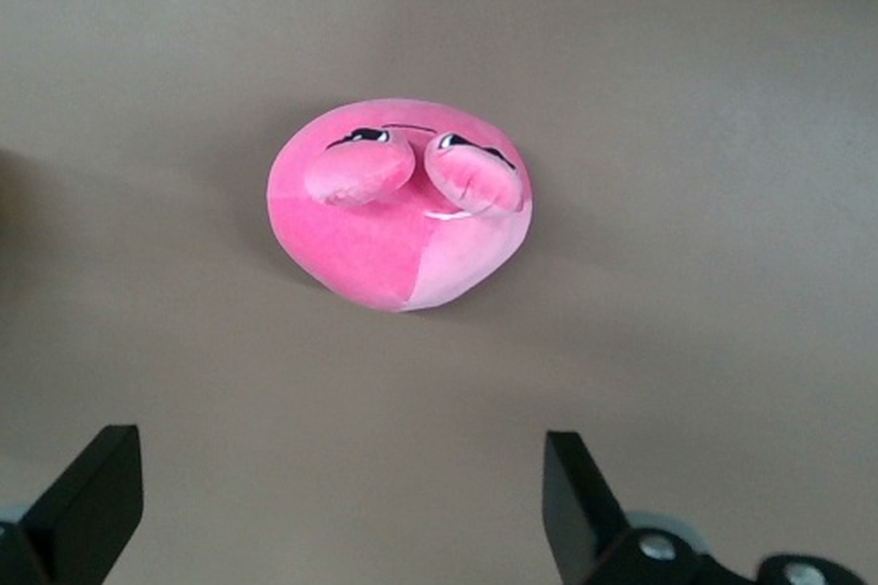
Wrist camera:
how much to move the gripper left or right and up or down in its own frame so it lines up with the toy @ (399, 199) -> Right: 1.6 cm, up: 3.0 cm
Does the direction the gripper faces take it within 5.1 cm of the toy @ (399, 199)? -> Yes
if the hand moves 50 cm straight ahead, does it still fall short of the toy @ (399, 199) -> No
